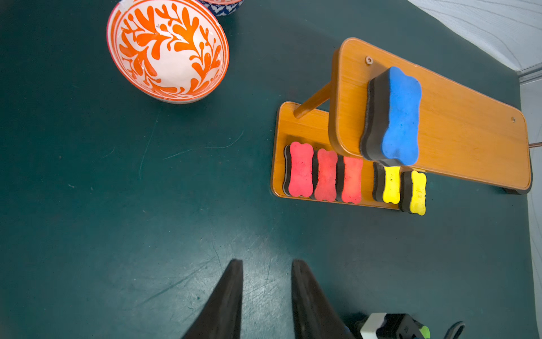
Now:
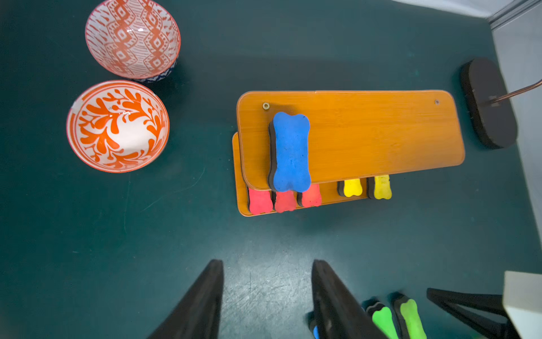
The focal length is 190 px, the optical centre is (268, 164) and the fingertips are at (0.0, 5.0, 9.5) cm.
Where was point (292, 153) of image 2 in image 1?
[403, 117]
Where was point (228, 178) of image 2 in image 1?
[266, 150]
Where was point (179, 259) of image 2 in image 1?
[196, 227]
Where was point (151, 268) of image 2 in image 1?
[160, 229]
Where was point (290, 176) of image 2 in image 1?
[399, 142]
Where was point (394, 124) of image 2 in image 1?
[477, 128]
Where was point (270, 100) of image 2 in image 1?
[372, 56]
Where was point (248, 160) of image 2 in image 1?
[343, 114]
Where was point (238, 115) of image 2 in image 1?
[340, 59]
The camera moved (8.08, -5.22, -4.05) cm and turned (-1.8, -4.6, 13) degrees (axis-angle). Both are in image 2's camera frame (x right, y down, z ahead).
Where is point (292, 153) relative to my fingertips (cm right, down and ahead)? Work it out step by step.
In image 1: (403, 117)
Lens distortion: small
Corrected for the turn = (403, 117) rotated by (1.8, 4.6, -13) degrees = (413, 74)
Shift in x = 413 - 292 = 121 px
Pixels from centre = 413 - 268 = 145 px
Depth = (focal length × move right - pixels from centre × move ahead) / shift = (190 × 8.08 - 145 × (-4.05)) / 121 = (1535.2 - (-587.25)) / 121 = 2122.45 / 121 = 17.5 cm
Right of the camera = (x - centre x) × depth / focal length = (292 - 268) × 17.5 / 190 = 2.2 cm
Down from the camera = (y - centre y) × depth / focal length = (153 - 164) × 17.5 / 190 = -1.0 cm
Offset = (right, down, depth) - fingertips = (2.2, -1.0, 17.5) - (0.0, 5.0, 9.5) = (2.2, -6.0, 8.0) cm
Between the fingers? no
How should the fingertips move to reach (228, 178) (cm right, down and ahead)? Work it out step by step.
In image 1: (266, 150)
Lens distortion: small
Corrected for the turn = (266, 150) rotated by (1.8, 4.6, -13) degrees = (277, 143)
Shift in x = 277 - 228 = 49 px
Pixels from centre = 277 - 268 = 9 px
Depth = (focal length × move right - pixels from centre × move ahead) / shift = (190 × 8.08 - 9 × (-4.05)) / 49 = (1535.2 - (-36.45)) / 49 = 1571.65 / 49 = 32.1 cm
Right of the camera = (x - centre x) × depth / focal length = (228 - 268) × 32.1 / 190 = -6.8 cm
Down from the camera = (y - centre y) × depth / focal length = (178 - 164) × 32.1 / 190 = 2.4 cm
Offset = (right, down, depth) - fingertips = (-6.8, 2.4, 32.1) - (0.0, 5.0, 9.5) = (-6.8, -2.6, 22.6) cm
Between the fingers? no
